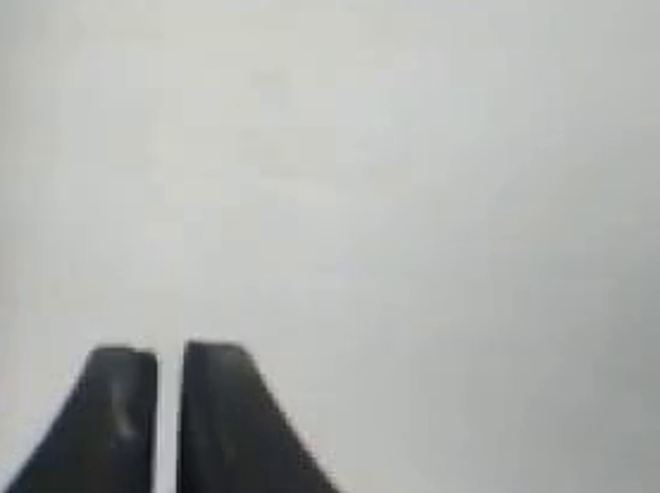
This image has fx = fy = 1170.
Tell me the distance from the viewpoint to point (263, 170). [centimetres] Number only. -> 22.4
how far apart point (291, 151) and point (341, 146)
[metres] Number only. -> 0.010
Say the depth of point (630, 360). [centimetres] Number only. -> 25.8
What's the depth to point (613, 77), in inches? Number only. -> 9.7
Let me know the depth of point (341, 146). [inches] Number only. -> 9.0
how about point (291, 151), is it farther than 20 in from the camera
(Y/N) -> N
